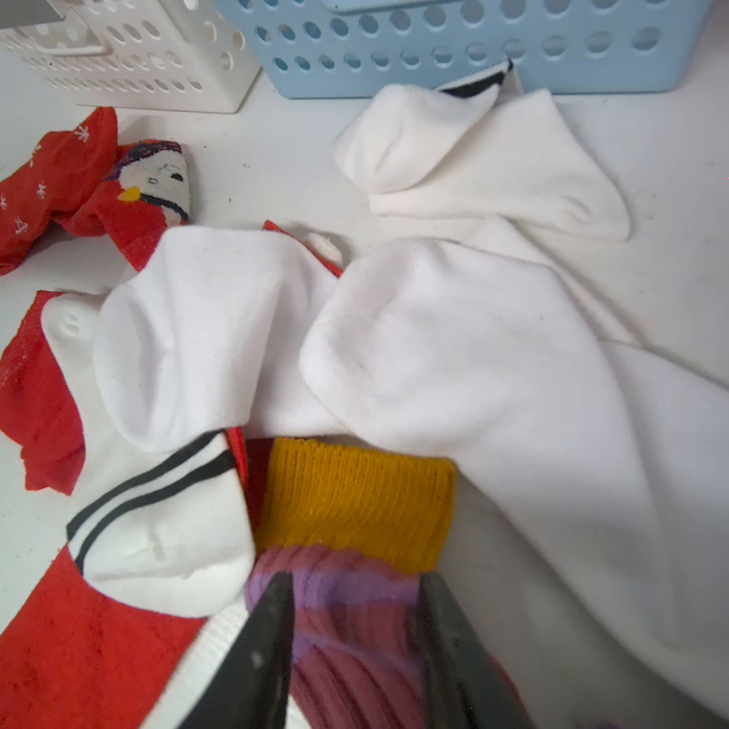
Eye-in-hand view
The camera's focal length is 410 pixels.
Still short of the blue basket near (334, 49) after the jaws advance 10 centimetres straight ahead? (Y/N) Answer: Y
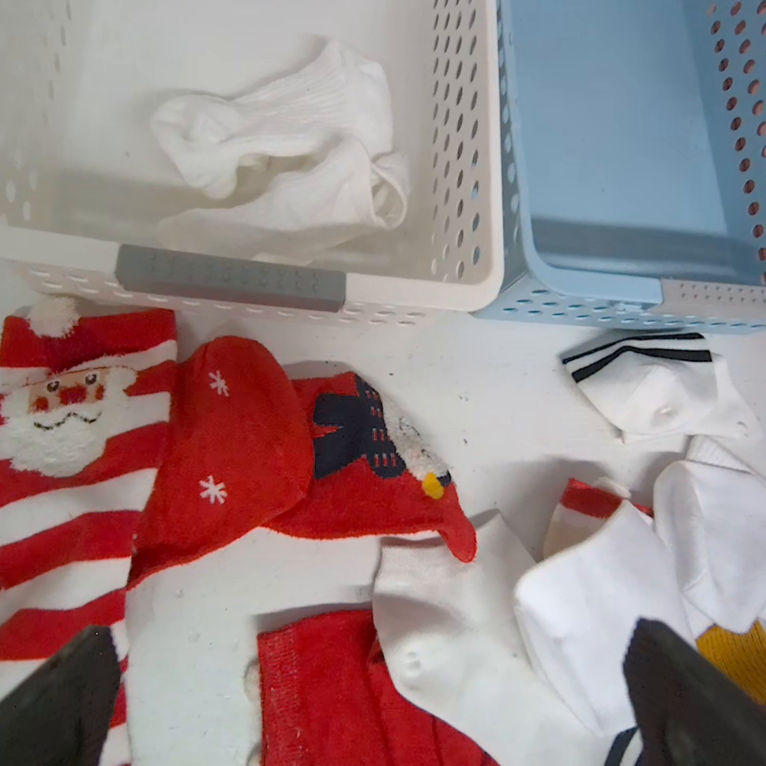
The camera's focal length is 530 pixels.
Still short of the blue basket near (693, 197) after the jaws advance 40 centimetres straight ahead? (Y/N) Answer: N
